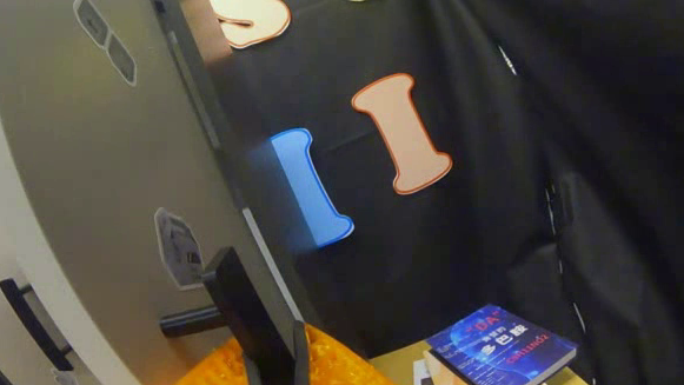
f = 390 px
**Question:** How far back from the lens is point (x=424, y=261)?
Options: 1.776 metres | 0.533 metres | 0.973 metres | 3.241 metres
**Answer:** 0.973 metres

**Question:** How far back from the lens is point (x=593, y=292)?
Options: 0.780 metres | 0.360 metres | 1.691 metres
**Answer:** 0.780 metres

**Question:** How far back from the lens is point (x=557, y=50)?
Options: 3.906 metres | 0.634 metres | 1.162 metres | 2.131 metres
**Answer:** 0.634 metres

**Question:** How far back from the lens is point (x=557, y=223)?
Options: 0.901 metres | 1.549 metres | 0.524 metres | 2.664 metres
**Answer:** 0.901 metres

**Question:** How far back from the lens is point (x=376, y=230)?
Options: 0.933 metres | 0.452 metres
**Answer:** 0.933 metres

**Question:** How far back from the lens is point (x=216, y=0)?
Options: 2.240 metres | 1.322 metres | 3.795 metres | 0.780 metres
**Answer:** 0.780 metres

